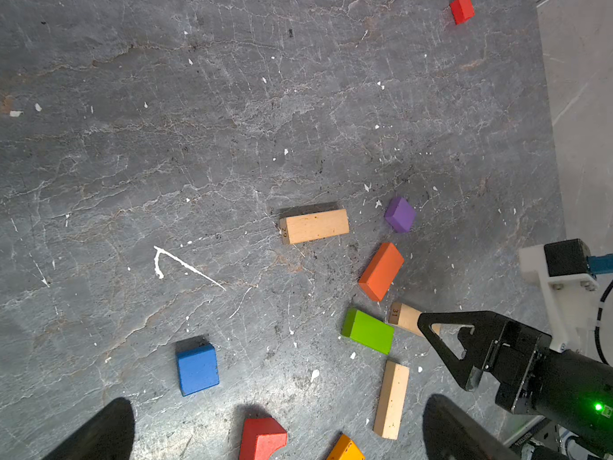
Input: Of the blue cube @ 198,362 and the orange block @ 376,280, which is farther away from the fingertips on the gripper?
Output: The orange block
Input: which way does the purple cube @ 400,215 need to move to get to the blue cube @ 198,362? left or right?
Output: Left
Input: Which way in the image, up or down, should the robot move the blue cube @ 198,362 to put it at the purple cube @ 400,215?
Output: Up
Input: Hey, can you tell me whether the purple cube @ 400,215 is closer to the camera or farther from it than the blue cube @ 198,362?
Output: Farther
